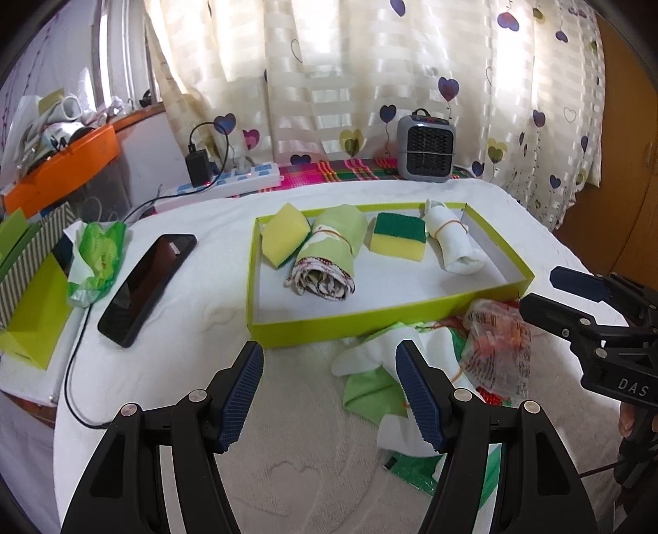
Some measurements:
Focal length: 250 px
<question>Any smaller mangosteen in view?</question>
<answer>No.</answer>
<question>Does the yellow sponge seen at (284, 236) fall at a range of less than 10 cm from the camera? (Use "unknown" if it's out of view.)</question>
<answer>No.</answer>
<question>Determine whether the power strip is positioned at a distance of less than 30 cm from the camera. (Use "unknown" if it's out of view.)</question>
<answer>No.</answer>
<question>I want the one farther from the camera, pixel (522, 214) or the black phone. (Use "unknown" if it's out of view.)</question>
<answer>Pixel (522, 214).</answer>
